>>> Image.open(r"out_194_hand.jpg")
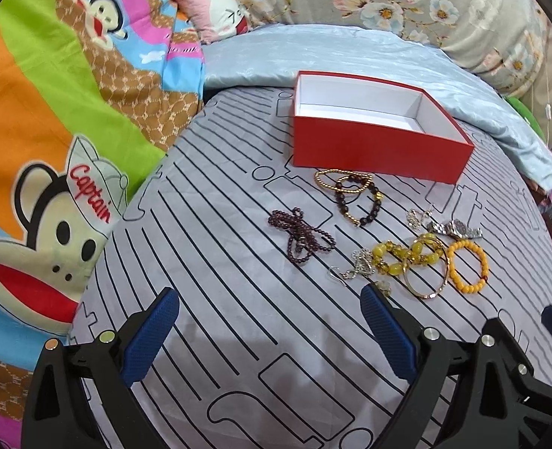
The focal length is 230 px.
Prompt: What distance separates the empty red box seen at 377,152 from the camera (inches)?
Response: Close to 9.1 inches.

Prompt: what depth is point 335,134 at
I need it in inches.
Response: I'd estimate 8.8 inches.

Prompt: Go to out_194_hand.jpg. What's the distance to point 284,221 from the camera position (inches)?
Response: Maybe 8.5 inches.

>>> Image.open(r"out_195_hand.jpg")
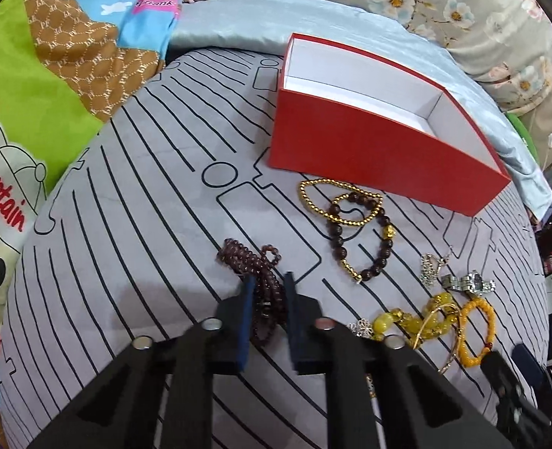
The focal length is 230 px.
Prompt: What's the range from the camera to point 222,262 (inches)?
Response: 5.2 inches or so.

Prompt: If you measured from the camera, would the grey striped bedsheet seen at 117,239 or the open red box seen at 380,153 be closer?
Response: The grey striped bedsheet, I think.

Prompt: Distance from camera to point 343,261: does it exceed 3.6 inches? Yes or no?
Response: Yes.

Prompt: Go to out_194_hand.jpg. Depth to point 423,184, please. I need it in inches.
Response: 9.5 inches, roughly.

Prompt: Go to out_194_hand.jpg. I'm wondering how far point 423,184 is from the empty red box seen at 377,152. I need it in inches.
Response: They're about 3.1 inches apart.

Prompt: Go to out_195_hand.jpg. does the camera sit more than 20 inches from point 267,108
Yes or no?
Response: No.

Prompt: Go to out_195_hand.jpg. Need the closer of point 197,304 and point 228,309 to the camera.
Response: point 228,309

